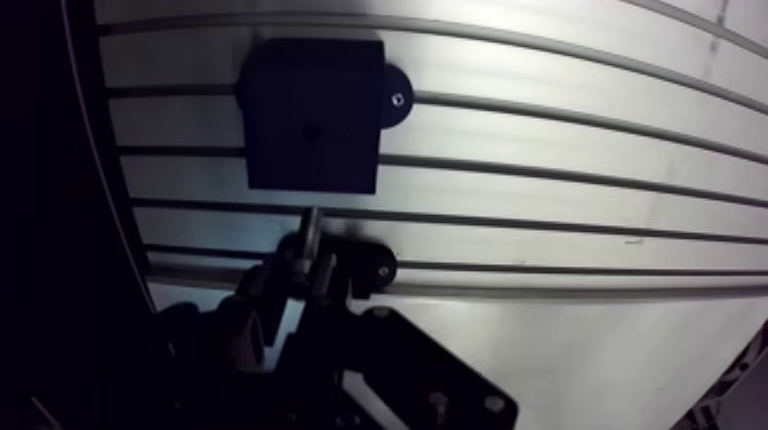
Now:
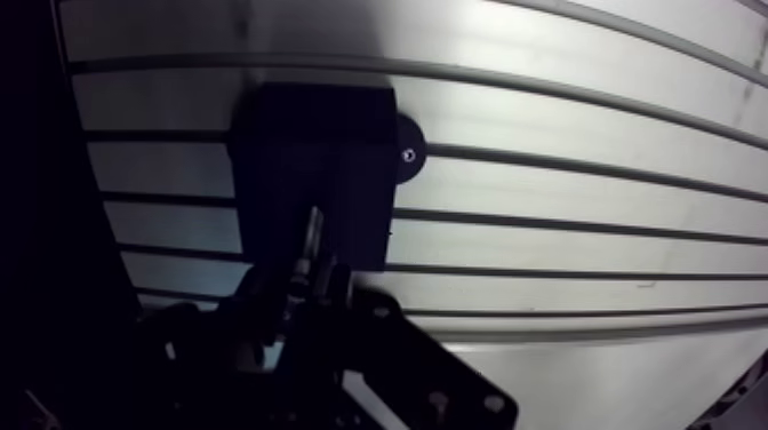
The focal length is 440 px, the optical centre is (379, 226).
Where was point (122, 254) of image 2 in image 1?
[134, 210]
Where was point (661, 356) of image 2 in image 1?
[656, 320]
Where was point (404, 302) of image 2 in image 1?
[398, 253]
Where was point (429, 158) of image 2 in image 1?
[416, 105]
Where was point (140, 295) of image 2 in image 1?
[149, 253]
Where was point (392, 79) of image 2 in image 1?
[381, 33]
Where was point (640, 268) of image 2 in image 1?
[627, 222]
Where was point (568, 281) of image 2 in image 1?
[557, 234]
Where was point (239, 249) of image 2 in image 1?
[250, 198]
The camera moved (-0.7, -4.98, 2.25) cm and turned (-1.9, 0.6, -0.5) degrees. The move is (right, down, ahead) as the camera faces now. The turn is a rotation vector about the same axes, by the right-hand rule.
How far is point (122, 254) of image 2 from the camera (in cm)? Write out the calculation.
In image 1: (134, 210)
Lens distortion: too large to triangulate
Depth ≈ 31.2 cm
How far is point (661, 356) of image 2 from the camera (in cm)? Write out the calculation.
In image 1: (656, 320)
Lens distortion: too large to triangulate
Depth ≈ 40.8 cm
